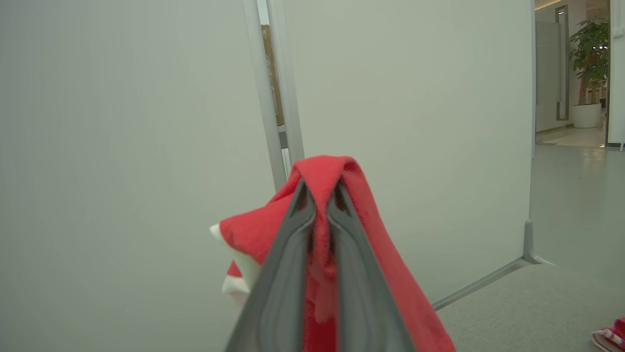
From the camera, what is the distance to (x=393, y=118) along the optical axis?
2.205ft

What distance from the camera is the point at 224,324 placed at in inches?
23.38

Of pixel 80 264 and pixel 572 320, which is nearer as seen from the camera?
pixel 572 320

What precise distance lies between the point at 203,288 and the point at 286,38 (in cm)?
61.6

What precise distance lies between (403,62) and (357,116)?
0.658 feet

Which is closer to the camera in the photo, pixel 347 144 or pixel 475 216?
pixel 347 144

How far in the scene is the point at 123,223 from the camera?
1.624ft

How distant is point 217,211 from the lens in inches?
22.08

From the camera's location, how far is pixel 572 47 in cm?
310.2

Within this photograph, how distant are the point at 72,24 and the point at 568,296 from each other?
3.558 ft

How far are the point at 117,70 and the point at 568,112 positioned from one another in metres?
5.164

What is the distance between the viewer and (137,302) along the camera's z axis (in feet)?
1.706

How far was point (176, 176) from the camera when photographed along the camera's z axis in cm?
52.2

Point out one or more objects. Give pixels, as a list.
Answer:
- potted plant (591, 59)
- red garment (379, 253)
- striped cloth (611, 338)

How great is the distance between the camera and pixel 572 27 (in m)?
3.068

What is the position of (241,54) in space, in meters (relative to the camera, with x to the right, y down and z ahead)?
(-0.156, -0.254, 0.535)

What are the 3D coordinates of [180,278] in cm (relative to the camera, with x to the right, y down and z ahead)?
(-30.3, 25.8, 54.7)
